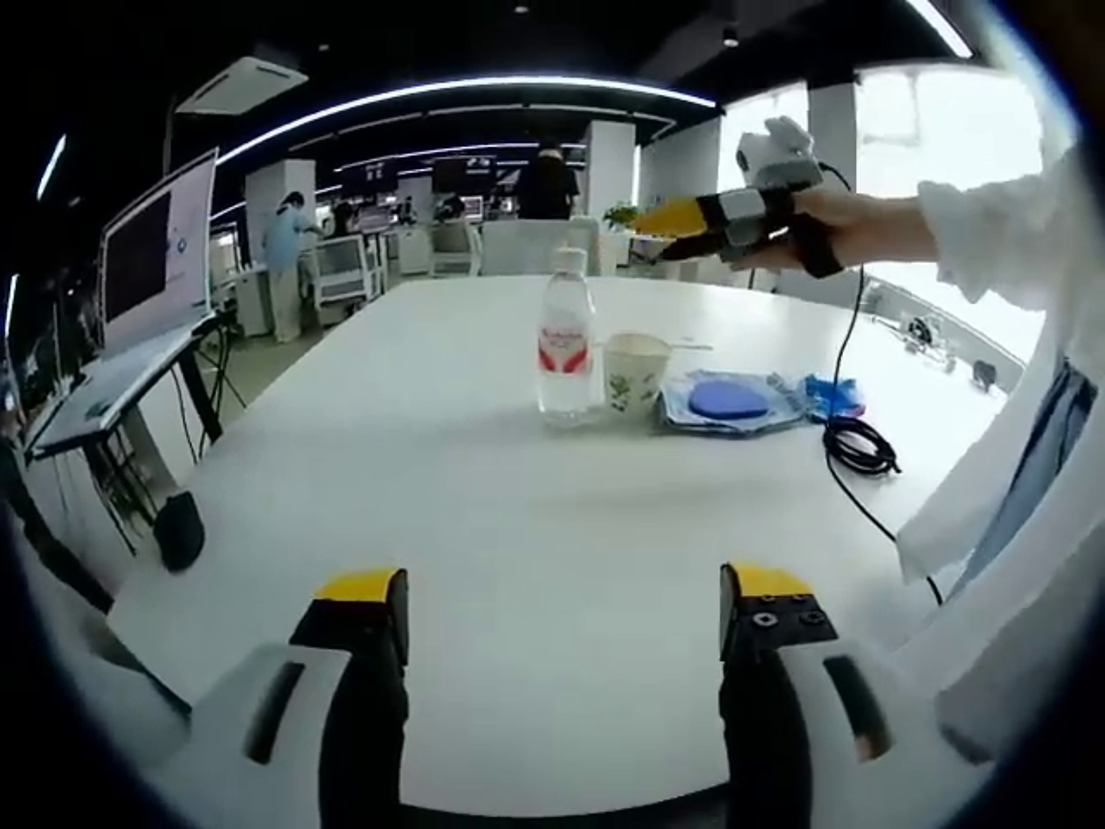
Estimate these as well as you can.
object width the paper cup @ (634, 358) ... 0.06 metres
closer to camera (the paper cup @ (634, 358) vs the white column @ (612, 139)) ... the paper cup
